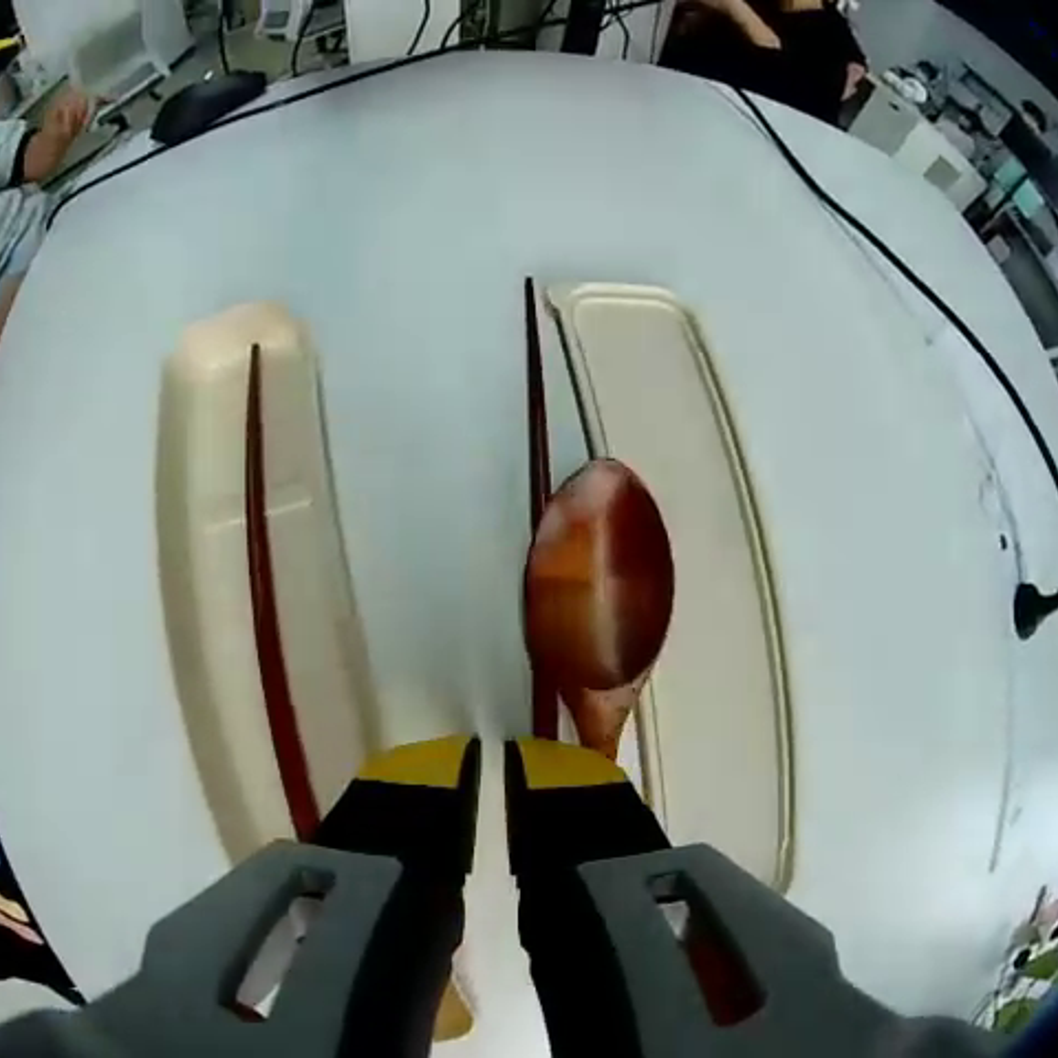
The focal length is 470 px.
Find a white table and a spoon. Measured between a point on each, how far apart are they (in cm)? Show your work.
White table: at (455, 199), depth ≈ 17.0 cm
Spoon: at (596, 585), depth ≈ 11.1 cm
Difference across the image ≈ 16.6 cm
Depth difference = 17.0 - 11.1 = 5.9 cm
Distance = √(difference across the image² + depth difference²) = √(16.6² + 5.9²) = 17.6 cm
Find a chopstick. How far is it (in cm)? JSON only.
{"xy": [534, 419], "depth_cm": 14.4}
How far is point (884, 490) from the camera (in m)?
0.15
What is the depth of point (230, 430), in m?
0.14
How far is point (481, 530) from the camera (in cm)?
13.4
